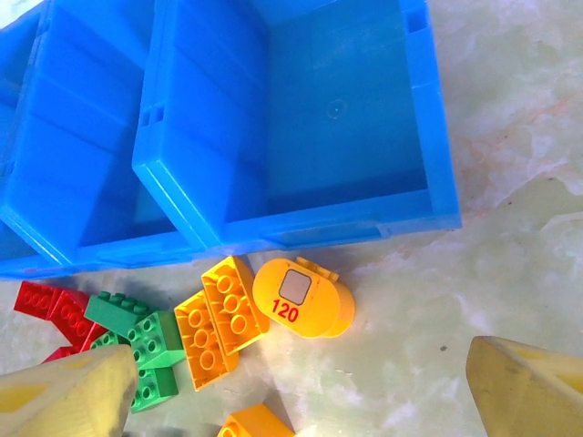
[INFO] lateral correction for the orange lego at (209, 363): left by 62 mm
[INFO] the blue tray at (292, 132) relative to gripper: left by 3 mm, up by 14 mm, forward by 227 mm
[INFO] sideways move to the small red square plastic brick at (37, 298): left by 267 mm
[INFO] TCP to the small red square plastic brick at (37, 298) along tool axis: 226 mm
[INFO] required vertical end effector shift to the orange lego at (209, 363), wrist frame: down by 128 mm
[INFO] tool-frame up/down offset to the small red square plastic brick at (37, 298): down by 154 mm
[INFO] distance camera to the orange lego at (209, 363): 253 mm
